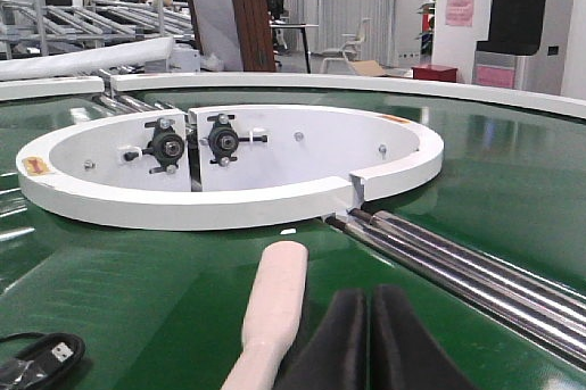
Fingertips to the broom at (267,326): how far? 248 mm
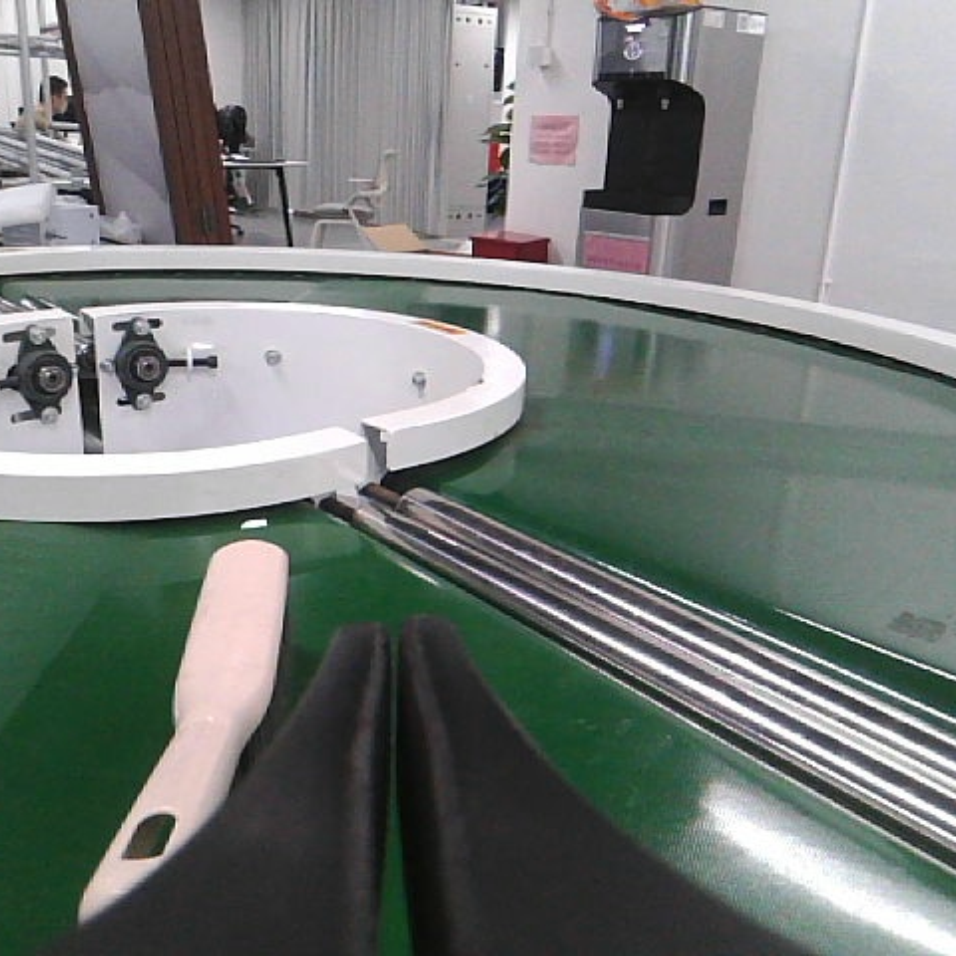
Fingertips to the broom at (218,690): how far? 250 mm
